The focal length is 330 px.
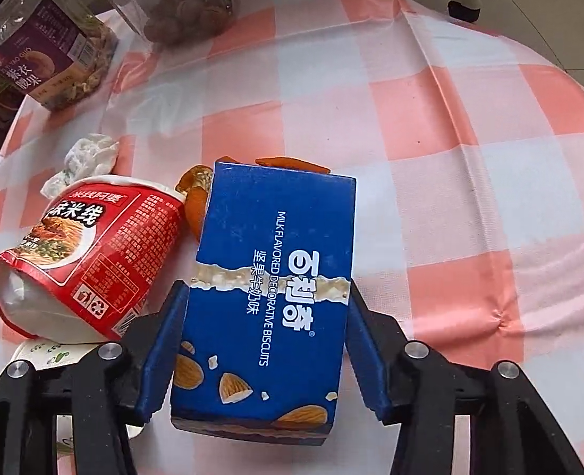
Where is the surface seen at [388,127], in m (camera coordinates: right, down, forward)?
(0.055, -0.060, 0.170)

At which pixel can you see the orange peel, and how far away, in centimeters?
(194, 200), 16.8 centimeters

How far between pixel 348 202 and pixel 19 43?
31.0 cm

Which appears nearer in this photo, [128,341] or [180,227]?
[128,341]

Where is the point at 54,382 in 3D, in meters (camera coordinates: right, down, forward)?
(-0.061, 0.041, 0.064)

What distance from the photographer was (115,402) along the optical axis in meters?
0.061

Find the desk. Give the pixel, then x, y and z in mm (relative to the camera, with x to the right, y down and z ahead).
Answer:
[451,158], at (85, -40, 155)

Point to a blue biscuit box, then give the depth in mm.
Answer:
(271, 291), 107 mm

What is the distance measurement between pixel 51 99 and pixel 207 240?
0.312 meters

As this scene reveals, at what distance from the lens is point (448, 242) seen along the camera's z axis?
14.5 cm

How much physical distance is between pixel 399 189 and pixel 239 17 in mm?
206

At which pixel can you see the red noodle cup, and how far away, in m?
(90, 259), 0.132 m

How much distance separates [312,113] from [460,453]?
0.203 meters

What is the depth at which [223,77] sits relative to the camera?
0.214m

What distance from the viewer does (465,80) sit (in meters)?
0.162

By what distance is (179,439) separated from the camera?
149mm

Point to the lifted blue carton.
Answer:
(263, 343)

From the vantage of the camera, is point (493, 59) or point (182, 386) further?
point (493, 59)

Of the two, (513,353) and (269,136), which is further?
(269,136)

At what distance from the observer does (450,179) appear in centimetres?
15.2

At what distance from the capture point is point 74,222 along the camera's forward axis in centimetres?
14.1

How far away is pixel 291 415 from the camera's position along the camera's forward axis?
0.093m
